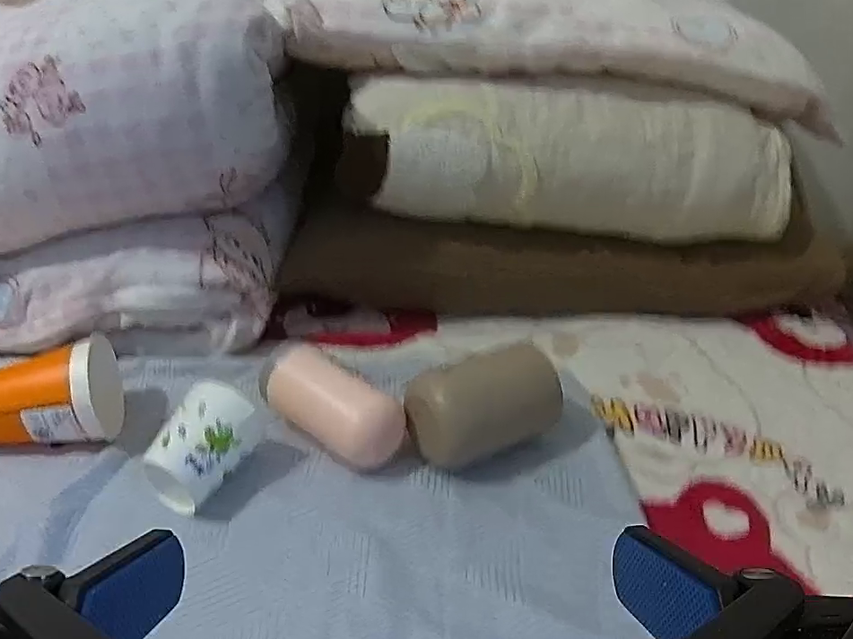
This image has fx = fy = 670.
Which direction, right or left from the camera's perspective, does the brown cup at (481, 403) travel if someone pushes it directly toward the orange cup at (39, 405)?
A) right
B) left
B
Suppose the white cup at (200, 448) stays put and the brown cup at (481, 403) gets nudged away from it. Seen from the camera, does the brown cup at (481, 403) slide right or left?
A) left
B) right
B
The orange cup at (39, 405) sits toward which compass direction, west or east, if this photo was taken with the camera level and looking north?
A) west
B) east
A
